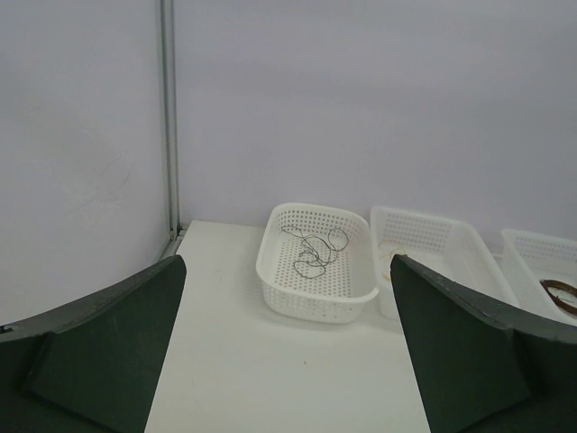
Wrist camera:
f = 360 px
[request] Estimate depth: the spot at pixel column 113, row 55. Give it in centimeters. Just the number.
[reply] 55
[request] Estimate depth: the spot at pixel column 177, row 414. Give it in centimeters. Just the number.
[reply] 50
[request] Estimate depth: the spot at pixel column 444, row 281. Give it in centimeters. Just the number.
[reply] 11
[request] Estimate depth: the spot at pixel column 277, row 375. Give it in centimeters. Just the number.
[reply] 57
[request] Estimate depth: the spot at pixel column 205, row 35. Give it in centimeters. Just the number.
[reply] 73
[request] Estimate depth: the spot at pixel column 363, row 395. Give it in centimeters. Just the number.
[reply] 56
